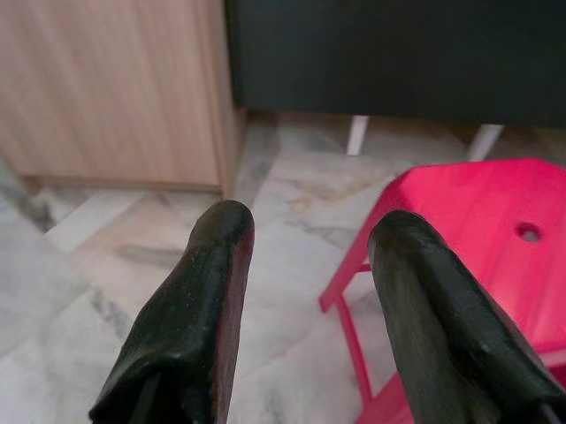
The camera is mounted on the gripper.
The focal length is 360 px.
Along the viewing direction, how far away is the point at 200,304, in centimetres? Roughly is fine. About 6cm from the camera.
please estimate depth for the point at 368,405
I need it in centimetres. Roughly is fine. The point at 368,405 sits about 61cm away.
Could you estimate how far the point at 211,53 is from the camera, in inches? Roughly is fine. The depth is 28in.
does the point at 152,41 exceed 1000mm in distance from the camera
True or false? false
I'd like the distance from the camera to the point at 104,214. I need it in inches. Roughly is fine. Maybe 39in.
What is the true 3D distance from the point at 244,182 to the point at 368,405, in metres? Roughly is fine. They're about 0.70m apart.
